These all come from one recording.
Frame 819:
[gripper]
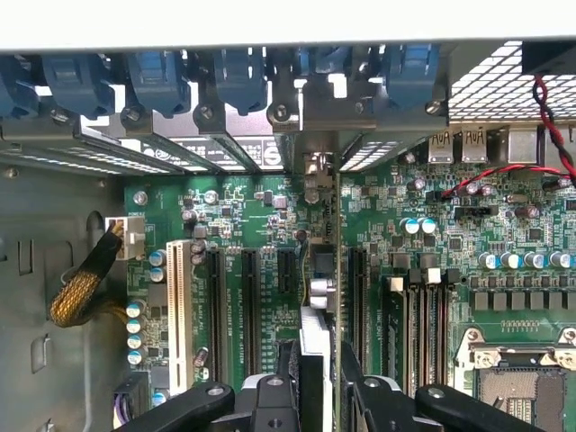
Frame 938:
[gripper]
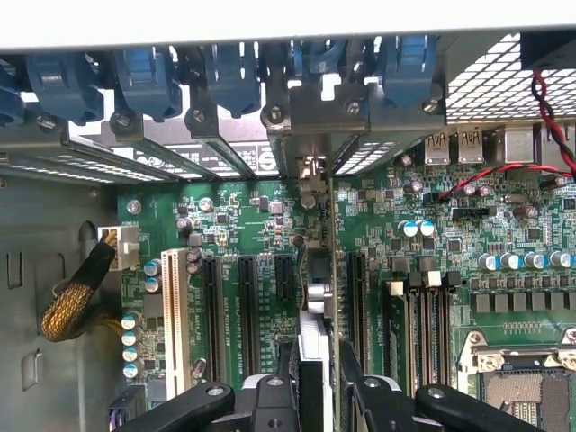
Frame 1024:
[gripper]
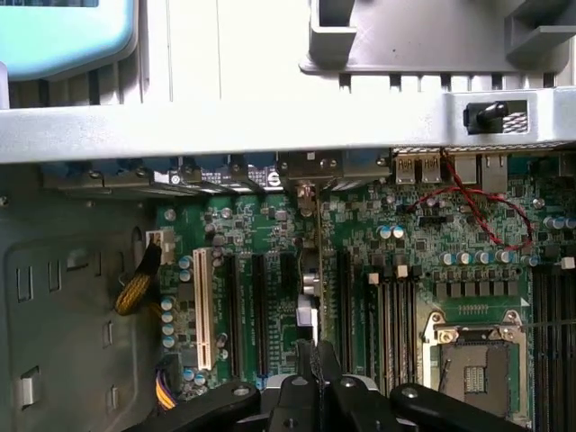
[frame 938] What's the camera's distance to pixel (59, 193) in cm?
Pixel (59, 193) appears at a camera distance of 16.6 cm.
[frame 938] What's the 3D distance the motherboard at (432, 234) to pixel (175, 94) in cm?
A straight line from the motherboard at (432, 234) to pixel (175, 94) would be 16.6 cm long.
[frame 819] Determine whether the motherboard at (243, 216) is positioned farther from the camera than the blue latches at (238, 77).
yes
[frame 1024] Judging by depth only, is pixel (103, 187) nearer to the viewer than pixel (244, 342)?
yes
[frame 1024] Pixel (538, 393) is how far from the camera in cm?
In camera coordinates, pixel (538, 393) has a depth of 26.0 cm.
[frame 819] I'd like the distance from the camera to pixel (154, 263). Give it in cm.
Pixel (154, 263) lies at roughly 20.2 cm from the camera.
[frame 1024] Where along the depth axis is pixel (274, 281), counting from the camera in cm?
The distance between the lens and pixel (274, 281) is 26.3 cm.
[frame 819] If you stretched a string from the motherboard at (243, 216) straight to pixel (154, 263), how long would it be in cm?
The 3D distance between the motherboard at (243, 216) and pixel (154, 263) comes to 5.7 cm.
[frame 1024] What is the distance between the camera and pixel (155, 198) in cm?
The depth of pixel (155, 198) is 26.0 cm.
